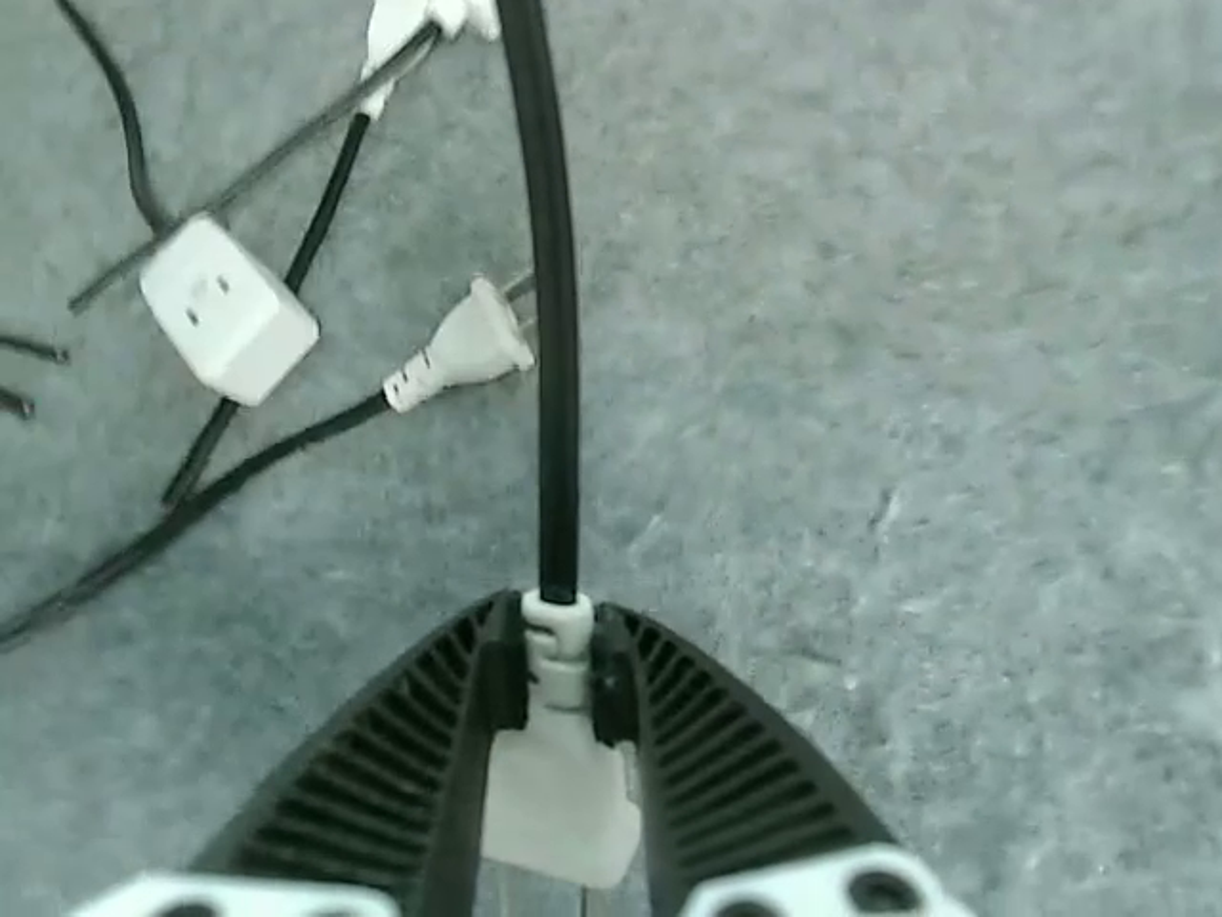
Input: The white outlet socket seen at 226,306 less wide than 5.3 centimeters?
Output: Yes
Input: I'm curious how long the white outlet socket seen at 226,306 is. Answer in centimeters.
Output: It's about 5.2 centimeters long.
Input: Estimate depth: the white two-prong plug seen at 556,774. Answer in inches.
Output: 4.9 inches.
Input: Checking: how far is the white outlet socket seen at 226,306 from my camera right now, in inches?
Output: Maybe 8.9 inches.
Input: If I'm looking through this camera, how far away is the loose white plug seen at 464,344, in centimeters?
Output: It's 21.7 centimeters away.
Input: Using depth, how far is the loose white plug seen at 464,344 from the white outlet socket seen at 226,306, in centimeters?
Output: It's about 6.5 centimeters.
